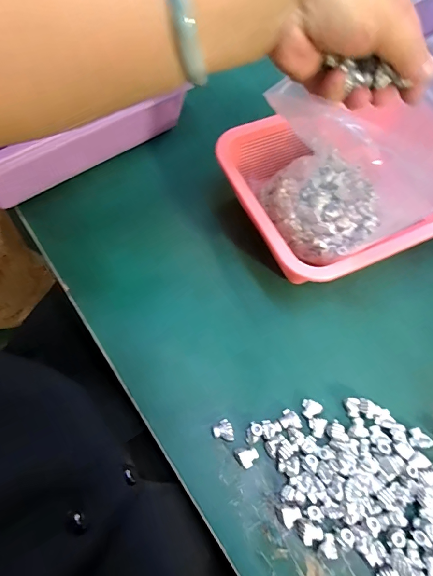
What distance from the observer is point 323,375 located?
1.136 ft

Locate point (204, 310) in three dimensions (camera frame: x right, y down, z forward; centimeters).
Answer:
(-1.3, 2.4, 37.5)

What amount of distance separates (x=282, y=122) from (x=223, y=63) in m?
0.202

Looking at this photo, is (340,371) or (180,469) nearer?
(180,469)

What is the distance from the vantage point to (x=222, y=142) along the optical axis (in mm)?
375

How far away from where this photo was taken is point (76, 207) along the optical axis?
0.399m

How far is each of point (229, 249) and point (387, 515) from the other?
0.940 feet

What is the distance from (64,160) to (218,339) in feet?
0.789

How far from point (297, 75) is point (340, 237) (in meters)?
0.165

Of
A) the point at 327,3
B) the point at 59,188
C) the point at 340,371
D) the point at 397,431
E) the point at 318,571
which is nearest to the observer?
the point at 327,3

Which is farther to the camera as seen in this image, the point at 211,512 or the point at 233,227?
the point at 233,227

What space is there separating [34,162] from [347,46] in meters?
0.279

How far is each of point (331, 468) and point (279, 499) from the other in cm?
5.0

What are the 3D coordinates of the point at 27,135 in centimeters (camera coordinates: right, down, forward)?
(-11.7, -9.4, 22.1)

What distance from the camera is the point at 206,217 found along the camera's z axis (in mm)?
424

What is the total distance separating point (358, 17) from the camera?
193mm

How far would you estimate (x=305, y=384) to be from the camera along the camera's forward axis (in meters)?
0.340

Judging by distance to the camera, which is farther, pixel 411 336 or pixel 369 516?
pixel 411 336

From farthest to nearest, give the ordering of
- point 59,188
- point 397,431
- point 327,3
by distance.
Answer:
1. point 59,188
2. point 397,431
3. point 327,3

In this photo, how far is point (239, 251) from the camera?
412 millimetres

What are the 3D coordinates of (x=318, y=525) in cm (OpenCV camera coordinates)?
(8.2, 19.0, 28.7)

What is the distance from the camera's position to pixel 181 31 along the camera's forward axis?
19.1 cm

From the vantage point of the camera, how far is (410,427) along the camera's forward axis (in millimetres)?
328
